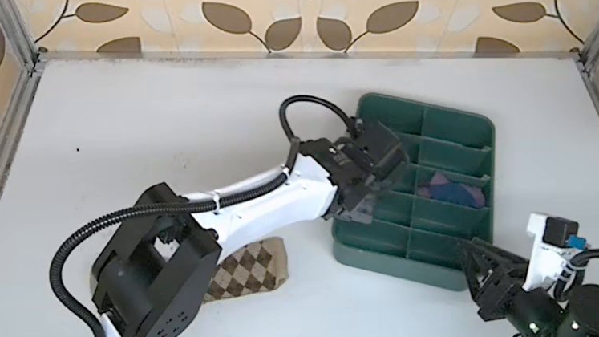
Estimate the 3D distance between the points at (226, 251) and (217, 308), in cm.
39.1
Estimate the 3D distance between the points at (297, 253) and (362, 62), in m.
0.46
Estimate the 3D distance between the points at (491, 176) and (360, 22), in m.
0.42
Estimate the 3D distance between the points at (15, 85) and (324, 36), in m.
0.66
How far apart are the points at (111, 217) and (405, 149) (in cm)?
39.8
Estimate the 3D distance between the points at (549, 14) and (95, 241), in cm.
103.6
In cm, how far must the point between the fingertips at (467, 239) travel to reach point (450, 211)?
14.1
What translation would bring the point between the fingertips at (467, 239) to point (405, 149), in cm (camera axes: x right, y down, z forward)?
-9.0, -12.1, -3.8
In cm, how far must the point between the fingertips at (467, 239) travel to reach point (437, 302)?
16.4
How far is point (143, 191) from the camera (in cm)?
54.0
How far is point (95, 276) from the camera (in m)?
0.56
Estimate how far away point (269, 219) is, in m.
0.58
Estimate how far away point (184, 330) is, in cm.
56.4
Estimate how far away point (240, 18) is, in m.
1.19
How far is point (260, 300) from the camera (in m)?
0.90
